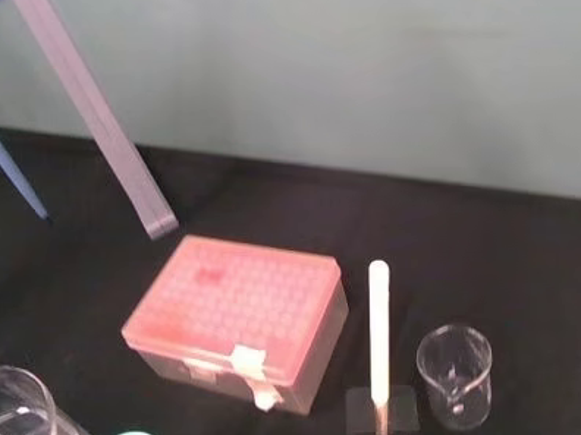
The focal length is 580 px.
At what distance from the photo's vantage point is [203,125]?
99.5 centimetres

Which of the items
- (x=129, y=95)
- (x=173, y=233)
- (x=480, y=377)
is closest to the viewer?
(x=480, y=377)

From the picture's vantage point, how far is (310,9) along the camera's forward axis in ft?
2.390

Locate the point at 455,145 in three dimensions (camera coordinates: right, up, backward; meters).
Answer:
(0.231, 0.101, -0.789)

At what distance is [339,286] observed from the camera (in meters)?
0.368

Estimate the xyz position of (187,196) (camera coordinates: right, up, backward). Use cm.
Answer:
(-9.3, 1.9, -53.7)

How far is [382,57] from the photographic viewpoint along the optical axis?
2.412 feet

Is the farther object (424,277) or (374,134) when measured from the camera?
(374,134)

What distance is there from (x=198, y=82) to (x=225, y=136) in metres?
0.110

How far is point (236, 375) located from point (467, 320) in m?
0.151

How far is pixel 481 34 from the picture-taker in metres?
0.649

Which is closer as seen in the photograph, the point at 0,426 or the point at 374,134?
the point at 0,426

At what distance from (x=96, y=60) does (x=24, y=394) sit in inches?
31.97

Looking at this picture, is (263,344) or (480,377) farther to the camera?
(263,344)

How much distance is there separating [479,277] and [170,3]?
24.84 inches

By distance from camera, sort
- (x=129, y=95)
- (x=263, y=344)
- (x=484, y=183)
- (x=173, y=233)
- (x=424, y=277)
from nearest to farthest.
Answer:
(x=263, y=344) < (x=424, y=277) < (x=173, y=233) < (x=484, y=183) < (x=129, y=95)

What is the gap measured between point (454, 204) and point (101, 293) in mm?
288

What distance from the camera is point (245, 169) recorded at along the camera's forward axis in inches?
21.38

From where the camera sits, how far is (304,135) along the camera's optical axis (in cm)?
91.1

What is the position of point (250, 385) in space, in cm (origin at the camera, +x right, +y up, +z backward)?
(-2.3, -9.8, -34.4)

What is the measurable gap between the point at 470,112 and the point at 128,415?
1.819 ft

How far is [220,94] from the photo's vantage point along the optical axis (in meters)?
0.920

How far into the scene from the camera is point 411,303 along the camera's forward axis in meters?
0.392
